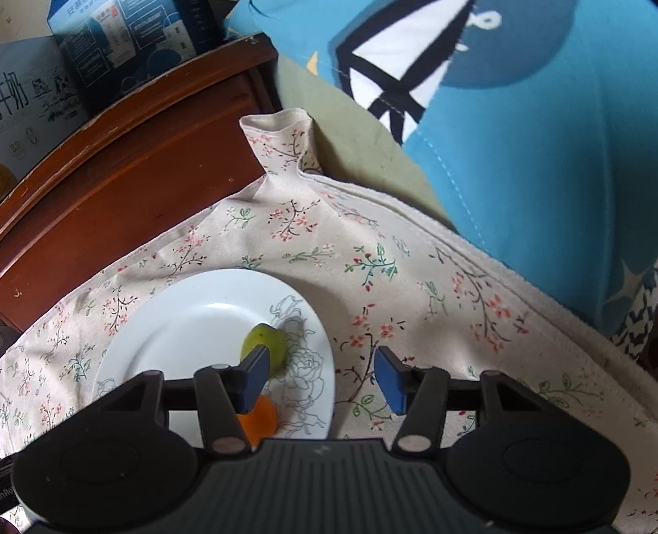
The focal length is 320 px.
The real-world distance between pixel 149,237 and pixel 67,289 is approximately 135 millimeters.
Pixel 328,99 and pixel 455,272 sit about 128 millimeters from each other.
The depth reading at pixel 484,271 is 108 millimeters.
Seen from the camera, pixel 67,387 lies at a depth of 216 millimeters.
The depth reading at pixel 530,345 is 100 millimeters.
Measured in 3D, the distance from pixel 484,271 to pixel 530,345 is 35 millimeters.
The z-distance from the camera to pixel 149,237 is 309 millimeters.
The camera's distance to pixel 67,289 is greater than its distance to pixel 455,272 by 157 millimeters.
